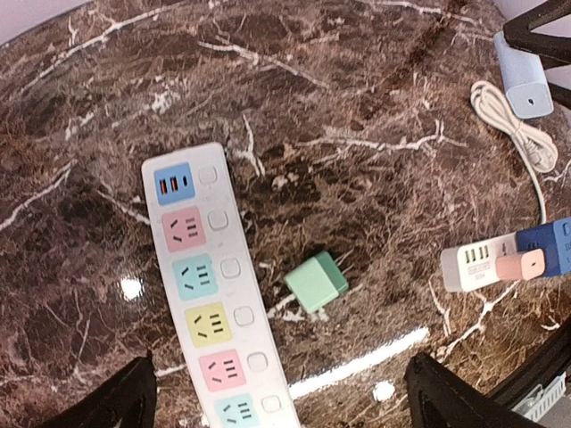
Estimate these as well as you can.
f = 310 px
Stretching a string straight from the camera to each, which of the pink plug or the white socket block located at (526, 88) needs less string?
the white socket block

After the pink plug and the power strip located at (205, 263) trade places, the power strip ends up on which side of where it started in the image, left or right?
right

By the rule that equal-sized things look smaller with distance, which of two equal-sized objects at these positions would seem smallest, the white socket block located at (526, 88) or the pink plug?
the pink plug

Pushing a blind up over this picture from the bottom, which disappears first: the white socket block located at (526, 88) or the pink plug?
the pink plug

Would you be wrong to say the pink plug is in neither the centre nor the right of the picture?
yes

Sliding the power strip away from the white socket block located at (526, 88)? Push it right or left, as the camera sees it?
left

